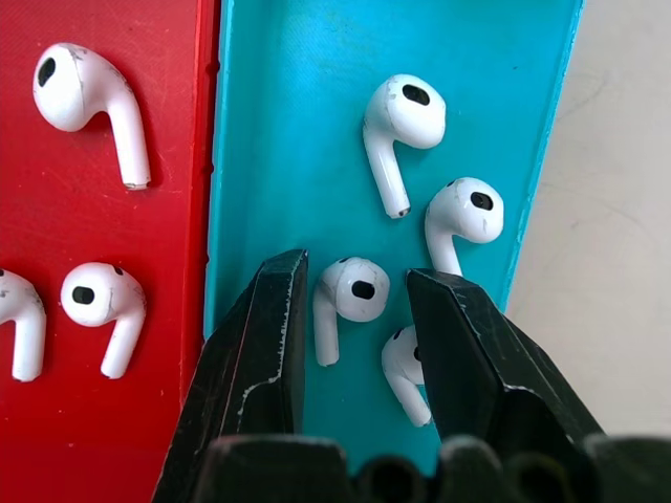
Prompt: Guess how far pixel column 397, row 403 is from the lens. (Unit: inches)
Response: Roughly 4.4 inches.

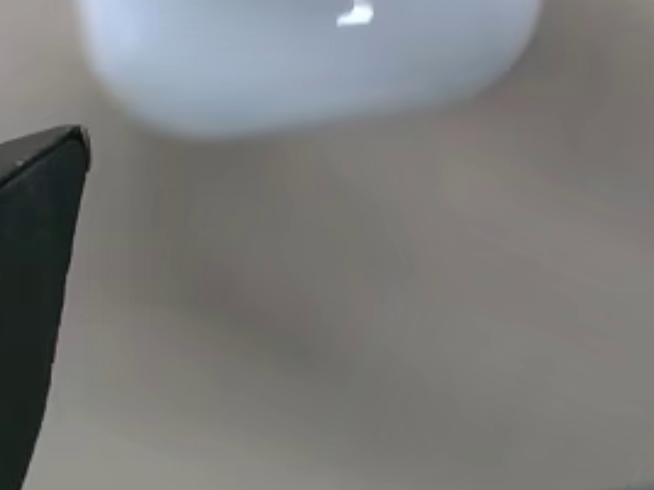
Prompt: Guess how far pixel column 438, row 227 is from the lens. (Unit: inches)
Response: Roughly 4.5 inches.

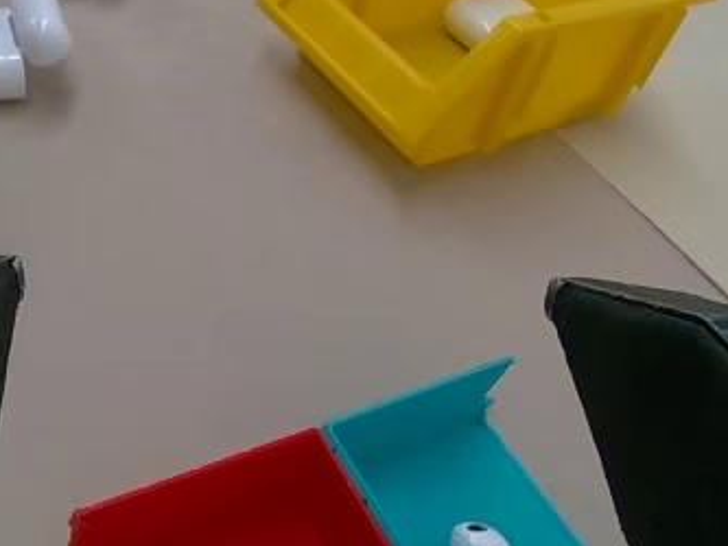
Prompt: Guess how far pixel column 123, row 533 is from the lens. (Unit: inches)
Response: Roughly 8.2 inches.

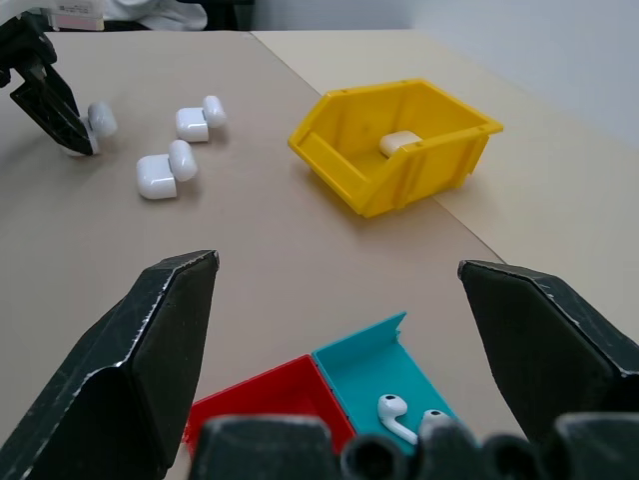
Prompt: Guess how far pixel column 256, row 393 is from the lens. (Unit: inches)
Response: Roughly 8.1 inches.

